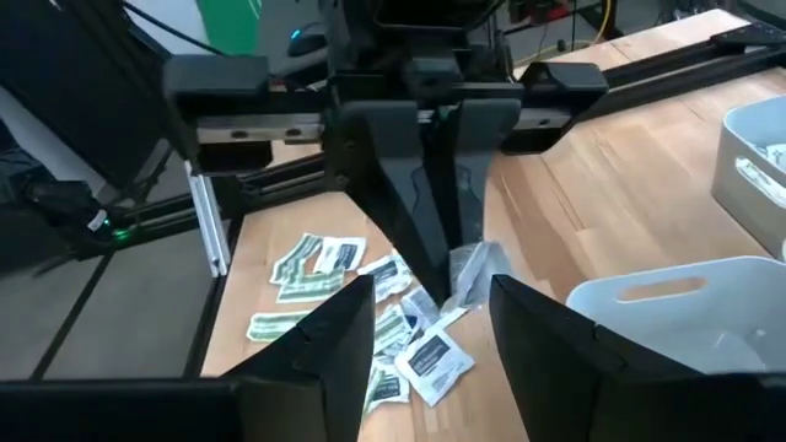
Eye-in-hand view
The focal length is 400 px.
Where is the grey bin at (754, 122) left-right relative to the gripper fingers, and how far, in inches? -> 11.9 inches right
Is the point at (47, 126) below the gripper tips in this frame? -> No
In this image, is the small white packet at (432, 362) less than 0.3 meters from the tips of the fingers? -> Yes
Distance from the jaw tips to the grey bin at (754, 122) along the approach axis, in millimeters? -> 263 millimeters
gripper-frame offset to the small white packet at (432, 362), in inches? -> 0.7 inches right, 7.1 inches down, 7.2 inches forward
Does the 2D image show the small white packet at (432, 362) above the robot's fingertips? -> No
